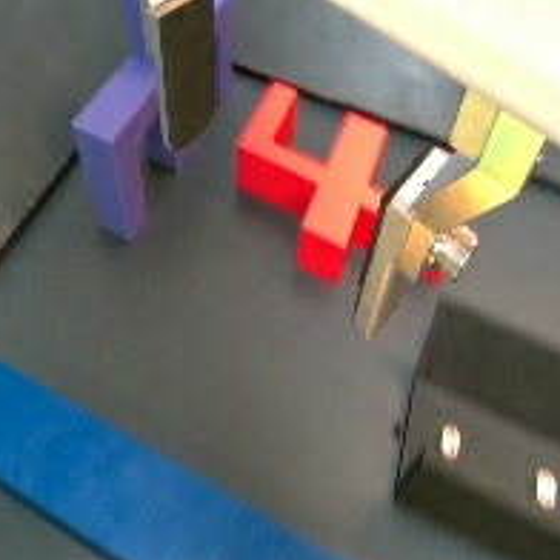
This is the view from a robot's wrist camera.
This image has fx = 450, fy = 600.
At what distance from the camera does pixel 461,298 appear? Around 31 cm.
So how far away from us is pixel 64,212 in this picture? Around 32 cm.
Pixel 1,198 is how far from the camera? Around 29 cm.
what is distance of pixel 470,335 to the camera Around 26 cm.
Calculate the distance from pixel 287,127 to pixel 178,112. Around 20 cm.
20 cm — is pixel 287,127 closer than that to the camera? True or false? False.
